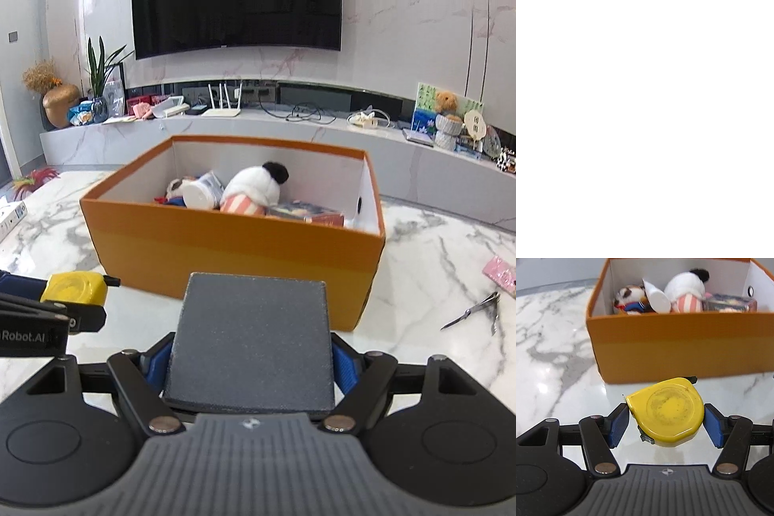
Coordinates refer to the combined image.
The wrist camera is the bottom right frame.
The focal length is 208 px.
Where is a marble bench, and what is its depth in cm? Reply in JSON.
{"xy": [526, 345], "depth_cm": 33.9}
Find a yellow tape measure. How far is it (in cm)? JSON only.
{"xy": [670, 411], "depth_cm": 13.7}
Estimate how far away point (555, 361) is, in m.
0.315
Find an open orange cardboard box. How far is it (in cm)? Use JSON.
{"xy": [693, 345], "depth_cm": 24.5}
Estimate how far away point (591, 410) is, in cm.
25.9
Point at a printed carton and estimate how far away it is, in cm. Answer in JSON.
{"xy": [730, 303], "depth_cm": 32.7}
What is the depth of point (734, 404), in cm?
27.1
